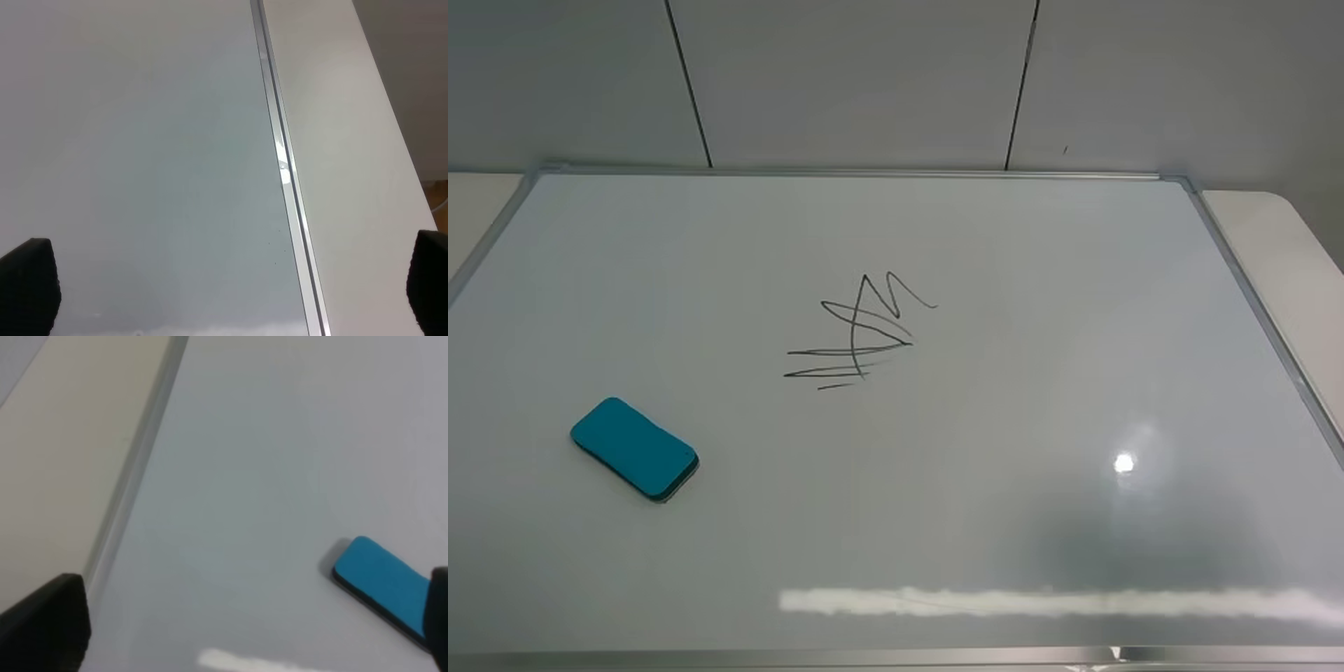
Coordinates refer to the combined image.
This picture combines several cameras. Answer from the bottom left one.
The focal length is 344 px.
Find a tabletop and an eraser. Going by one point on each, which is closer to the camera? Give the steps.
Tabletop: pixel (63, 462), depth: about 34.3 cm
Eraser: pixel (382, 586), depth: about 30.2 cm
Compare the depths: 30.2 < 34.3
Answer: eraser
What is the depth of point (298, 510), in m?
0.332
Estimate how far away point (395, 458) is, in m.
0.357
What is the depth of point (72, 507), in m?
0.326
